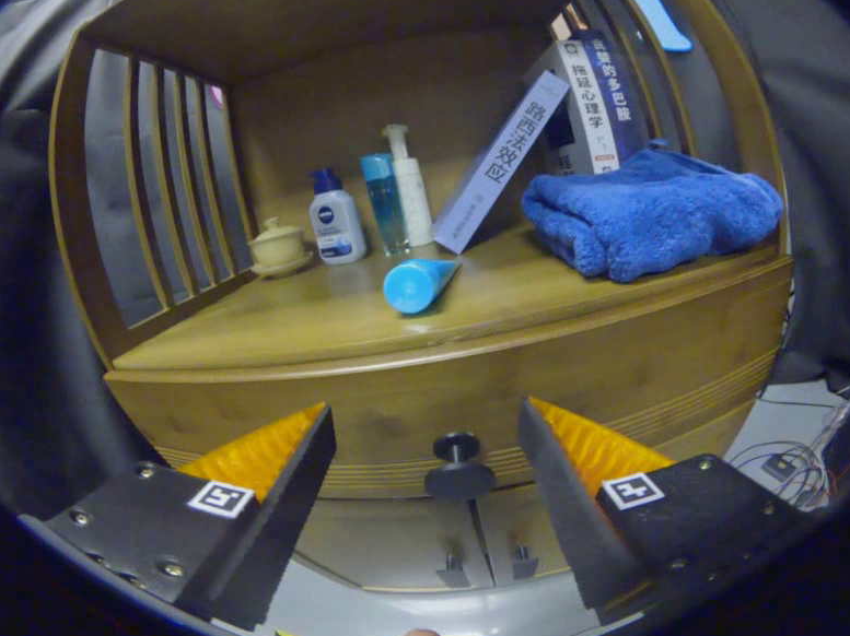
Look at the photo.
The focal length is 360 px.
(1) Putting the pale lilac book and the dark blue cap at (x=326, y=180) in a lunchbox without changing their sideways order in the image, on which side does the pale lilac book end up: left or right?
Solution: Right.
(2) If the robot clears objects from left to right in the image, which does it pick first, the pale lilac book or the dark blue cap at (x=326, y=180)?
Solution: The dark blue cap.
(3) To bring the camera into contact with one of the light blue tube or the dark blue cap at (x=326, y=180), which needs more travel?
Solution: The dark blue cap.
